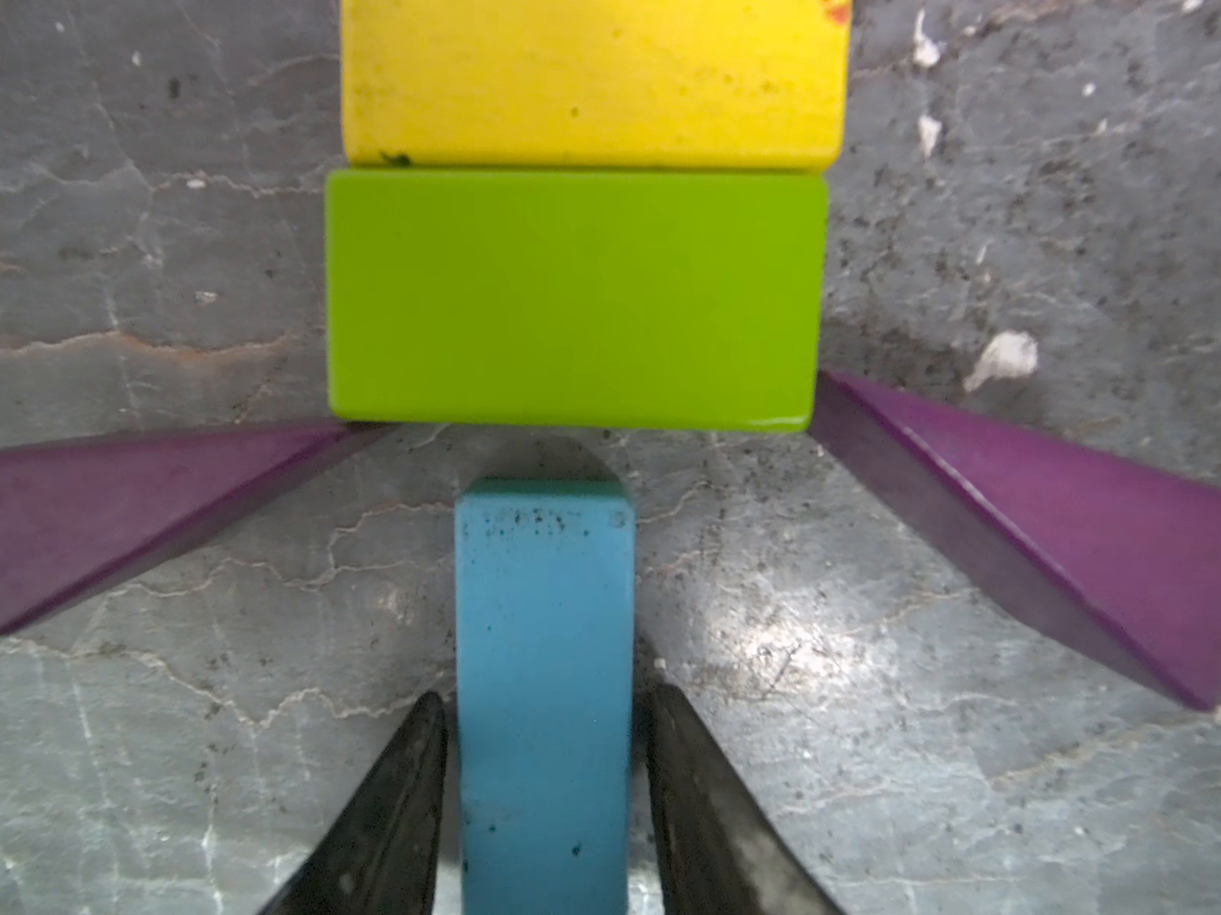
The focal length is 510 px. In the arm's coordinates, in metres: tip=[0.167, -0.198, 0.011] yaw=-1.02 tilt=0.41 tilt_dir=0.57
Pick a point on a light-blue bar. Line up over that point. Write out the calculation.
Light-blue bar: at (543, 585)
Where the gripper would land: (546, 726)
Gap right in the image ≈ -0.001 m
Gap up in the image ≈ 0.030 m
Image right, in the arm's axes = (cos(yaw), sin(yaw)) = (cos(-1.02), sin(-1.02)) = (0.523, -0.852)
Image up, in the arm's axes = (-sin(yaw), cos(yaw)) = (0.852, 0.523)
Move = gap right × image right + gap up × image up = -0.001 × (0.523, -0.852) + 0.030 × (0.852, 0.523) = (0.025, 0.017) m
New position = tip + move = (0.167, -0.198) + (0.025, 0.017) = (0.192, -0.181) m
Length of the move = √(0.025² + 0.017²) = 0.030 m
Lined up before the move (within 0.02 m)? 0.030 ≥ 0.02, so no
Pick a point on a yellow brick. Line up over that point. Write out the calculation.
Yellow brick: at (592, 80)
Where the gripper would land: (546, 726)
Gap right in the image ≈ 0.006 m
Gap up in the image ≈ 0.092 m
Image right, in the arm's axes = (cos(yaw), sin(yaw)) = (cos(-1.02), sin(-1.02)) = (0.523, -0.852)
Image up, in the arm's axes = (-sin(yaw), cos(yaw)) = (0.852, 0.523)
Move = gap right × image right + gap up × image up = 0.006 × (0.523, -0.852) + 0.092 × (0.852, 0.523) = (0.082, 0.043) m
New position = tip + move = (0.167, -0.198) + (0.082, 0.043) = (0.249, -0.155) m
Length of the move = √(0.082² + 0.043²) = 0.093 m
Lined up before the move (within 0.02 m)? 0.093 ≥ 0.02, so no
